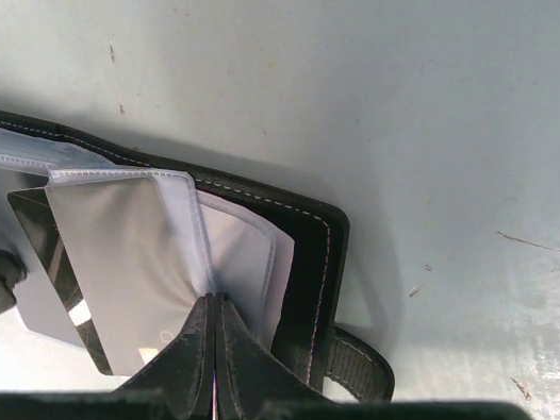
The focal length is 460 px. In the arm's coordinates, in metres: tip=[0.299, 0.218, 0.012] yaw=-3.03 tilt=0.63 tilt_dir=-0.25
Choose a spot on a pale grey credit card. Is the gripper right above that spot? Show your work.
Pale grey credit card: pixel (140, 295)
Spot straight below the gripper: (225, 298)
Gap right in the image ≈ -0.028 m
Gap up in the image ≈ -0.003 m
Image right, in the arm's axes = (cos(yaw), sin(yaw)) = (cos(-3.03), sin(-3.03)) = (-0.994, -0.111)
Image up, in the arm's axes = (-sin(yaw), cos(yaw)) = (0.111, -0.994)
Move = gap right × image right + gap up × image up = -0.028 × (-0.994, -0.111) + (-0.003) × (0.111, -0.994) = (0.027, 0.006) m
Goal = tip + move = (0.299, 0.218) + (0.027, 0.006) = (0.326, 0.224) m
Distance to move = √(0.027² + 0.006²) = 0.028 m
Lined up (within 0.02 m)? 0.028 ≥ 0.02, so no
